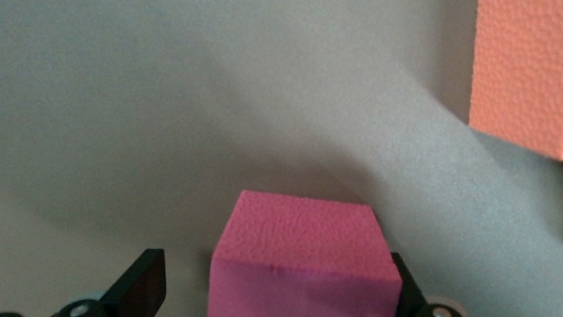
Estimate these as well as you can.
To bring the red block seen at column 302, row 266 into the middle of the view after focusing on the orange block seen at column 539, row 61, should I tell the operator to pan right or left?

left

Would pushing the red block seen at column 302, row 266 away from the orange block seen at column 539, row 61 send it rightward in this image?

no

